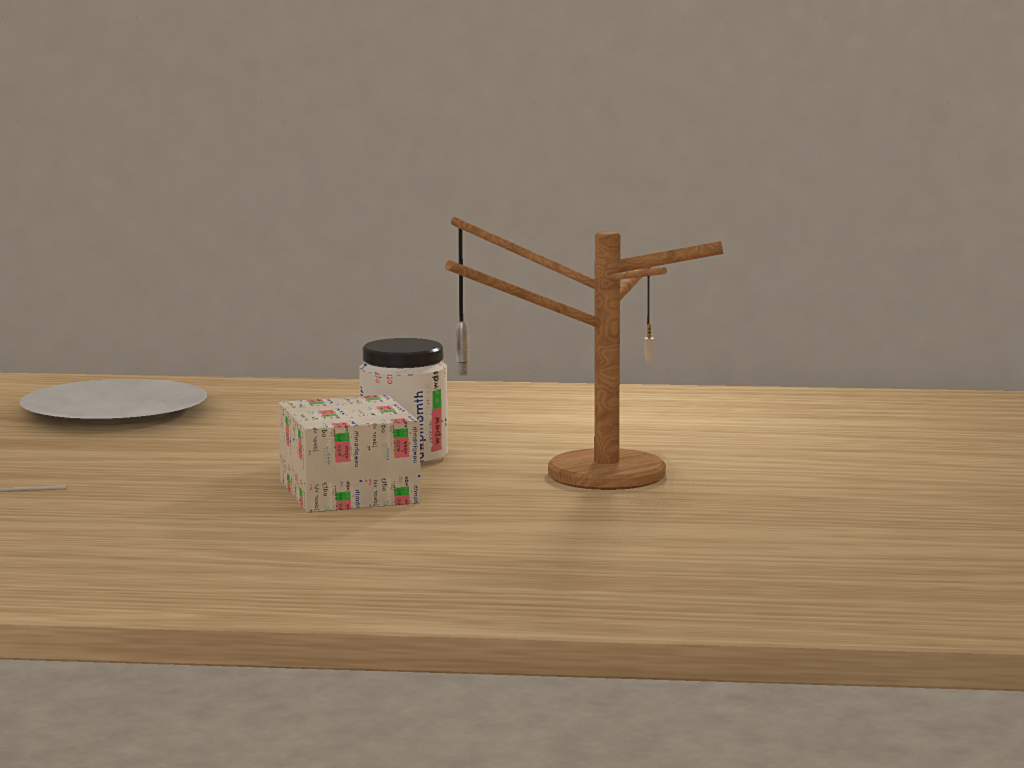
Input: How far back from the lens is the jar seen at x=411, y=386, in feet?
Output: Looking through the camera, the jar seen at x=411, y=386 is about 7.1 ft away.
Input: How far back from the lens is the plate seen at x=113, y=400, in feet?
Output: Looking through the camera, the plate seen at x=113, y=400 is about 8.1 ft away.
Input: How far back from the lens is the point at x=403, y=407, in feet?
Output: Looking through the camera, the point at x=403, y=407 is about 7.1 ft away.
